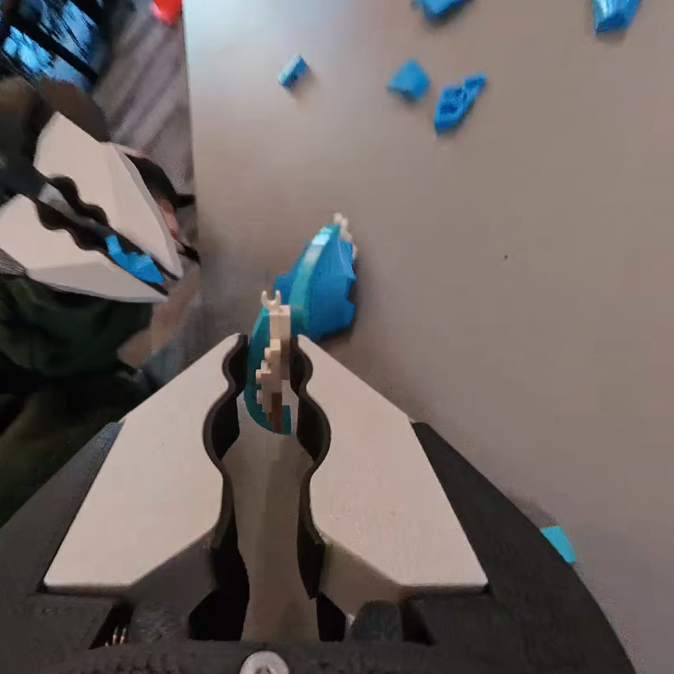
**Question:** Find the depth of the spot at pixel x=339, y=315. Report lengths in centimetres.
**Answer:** About 16.8 cm

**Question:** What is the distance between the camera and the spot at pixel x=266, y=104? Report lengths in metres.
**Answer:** About 0.279 m

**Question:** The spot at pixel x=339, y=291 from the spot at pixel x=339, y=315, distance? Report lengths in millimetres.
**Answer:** About 9 mm

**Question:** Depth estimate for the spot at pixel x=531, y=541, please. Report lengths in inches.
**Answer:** About 2.9 in

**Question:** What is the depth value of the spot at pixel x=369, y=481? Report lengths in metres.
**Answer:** About 0.081 m

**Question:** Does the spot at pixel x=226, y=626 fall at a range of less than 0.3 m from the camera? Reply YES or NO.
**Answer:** YES

